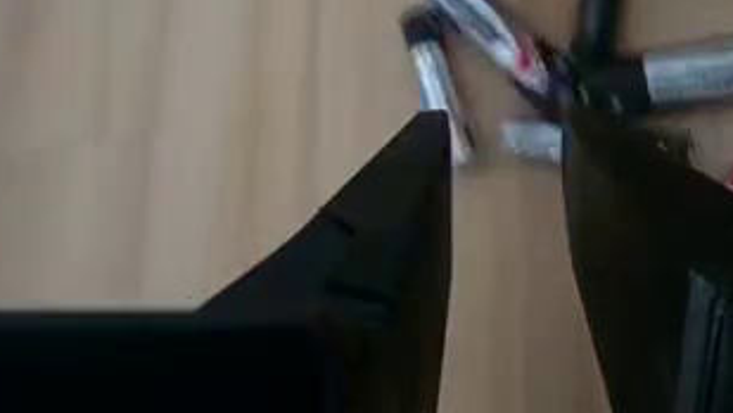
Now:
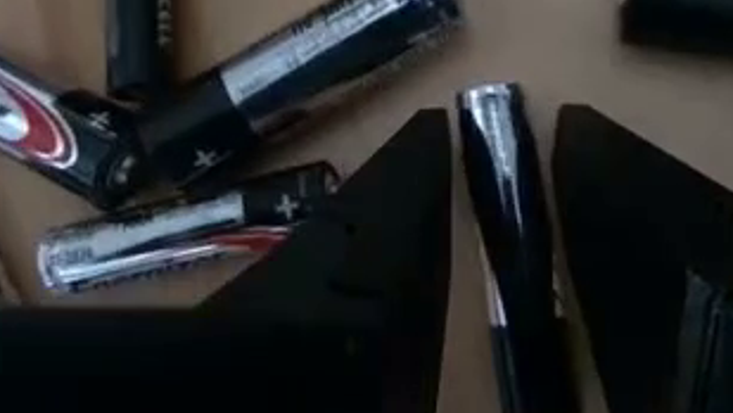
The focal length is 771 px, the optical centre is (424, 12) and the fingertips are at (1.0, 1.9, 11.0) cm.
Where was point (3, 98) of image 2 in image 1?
[503, 31]
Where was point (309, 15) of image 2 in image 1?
[709, 39]
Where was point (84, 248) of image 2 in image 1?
[531, 132]
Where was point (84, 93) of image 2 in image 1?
[546, 42]
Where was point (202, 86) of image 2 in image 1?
[631, 65]
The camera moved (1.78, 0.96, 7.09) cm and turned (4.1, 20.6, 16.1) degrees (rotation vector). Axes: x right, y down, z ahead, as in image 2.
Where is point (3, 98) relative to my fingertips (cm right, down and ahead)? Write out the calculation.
In image 1: (503, 31)
Lens distortion: small
Without the rotation = (503, 31) rotated by (-4.1, -20.6, -16.1) degrees = (235, 104)
Disparity in x = 235 − 3 = 232 px
Pixels from centre = 235 − 424 = -189 px
Depth = (focal length × move right − pixels from centre × move ahead) ÷ disparity = (771 × 1.78 − (-189) × 7.09) ÷ 232 = (1372.38 − (-1340.01)) ÷ 232 = 2712.39 ÷ 232 = 11.7 cm
Right of the camera = (x − centre x) × depth ÷ focal length = (3 − 424) × 11.7 ÷ 771 = -6.4 cm
Down from the camera = (y − centre y) × depth ÷ focal length = (98 − 12) × 11.7 ÷ 771 = 1.3 cm
From the fingertips = (right, down, depth) − fingertips = (-6.4, 1.3, 11.7) − (1.0, 1.9, 11.0) = (-7.4, -0.6, 0.7) cm
If I closed now, would that point be between the fingertips? no
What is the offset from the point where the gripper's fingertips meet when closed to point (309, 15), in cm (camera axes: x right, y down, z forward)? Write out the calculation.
In image 1: (709, 39)
Lens distortion: small
Without the rotation = (709, 39) rotated by (-4.1, -20.6, -16.1) degrees = (427, 53)
Disparity in x = 427 − 309 = 118 px
Pixels from centre = 427 − 424 = 3 px
Depth = (focal length × move right − pixels from centre × move ahead) ÷ disparity = (771 × 1.78 − 3 × 7.09) ÷ 118 = (1372.38 − 21.27) ÷ 118 = 1351.11 ÷ 118 = 11.5 cm
Right of the camera = (x − centre x) × depth ÷ focal length = (309 − 424) × 11.5 ÷ 771 = -1.7 cm
Down from the camera = (y − centre y) × depth ÷ focal length = (15 − 12) × 11.5 ÷ 771 = 0.0 cm
From the fingertips = (right, down, depth) − fingertips = (-1.7, 0.0, 11.5) − (1.0, 1.9, 11.0) = (-2.7, -1.9, 0.5) cm
If I closed now, would that point be between the fingertips? maybe
